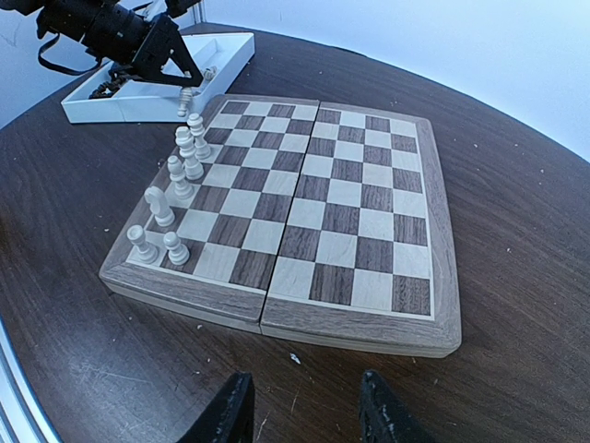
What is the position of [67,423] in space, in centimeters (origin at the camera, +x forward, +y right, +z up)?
(15.9, -17.9, -15.7)

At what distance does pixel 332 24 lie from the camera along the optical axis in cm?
58.4

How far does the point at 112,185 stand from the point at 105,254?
100 millimetres

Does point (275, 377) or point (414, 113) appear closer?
point (275, 377)

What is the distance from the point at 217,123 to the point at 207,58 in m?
0.28

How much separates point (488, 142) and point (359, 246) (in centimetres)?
29.7

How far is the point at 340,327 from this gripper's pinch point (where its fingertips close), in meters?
0.11

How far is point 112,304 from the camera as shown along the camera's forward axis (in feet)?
0.75

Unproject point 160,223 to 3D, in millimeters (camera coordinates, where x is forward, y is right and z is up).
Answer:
(248, -117, -4)

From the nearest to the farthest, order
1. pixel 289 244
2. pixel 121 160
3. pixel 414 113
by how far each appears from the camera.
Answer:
pixel 289 244 < pixel 121 160 < pixel 414 113

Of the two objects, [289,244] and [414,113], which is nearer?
[289,244]

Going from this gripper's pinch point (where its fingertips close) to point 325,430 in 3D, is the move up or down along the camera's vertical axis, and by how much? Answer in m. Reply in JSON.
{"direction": "down", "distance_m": 0.086}

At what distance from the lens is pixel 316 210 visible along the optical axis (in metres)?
0.26

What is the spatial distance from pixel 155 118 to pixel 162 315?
28.8 cm

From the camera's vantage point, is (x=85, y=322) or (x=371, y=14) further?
(x=371, y=14)

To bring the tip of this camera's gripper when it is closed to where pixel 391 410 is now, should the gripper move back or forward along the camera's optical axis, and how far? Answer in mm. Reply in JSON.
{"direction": "back", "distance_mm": 26}

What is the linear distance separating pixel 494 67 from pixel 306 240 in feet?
1.60

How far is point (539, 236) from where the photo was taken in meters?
0.28

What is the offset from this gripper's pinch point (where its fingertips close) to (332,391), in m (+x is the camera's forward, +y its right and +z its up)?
(0.102, 0.021, -0.065)

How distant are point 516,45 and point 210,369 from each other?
2.039 feet

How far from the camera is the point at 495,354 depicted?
20.4 centimetres

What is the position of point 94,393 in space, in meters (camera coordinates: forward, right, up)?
(0.178, -0.157, -0.134)

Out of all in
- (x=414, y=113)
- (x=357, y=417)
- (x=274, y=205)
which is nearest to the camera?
(x=357, y=417)

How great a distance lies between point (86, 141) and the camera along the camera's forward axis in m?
0.38

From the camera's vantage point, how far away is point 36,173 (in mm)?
339

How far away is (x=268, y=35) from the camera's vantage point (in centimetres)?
63.8

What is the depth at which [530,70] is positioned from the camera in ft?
1.30
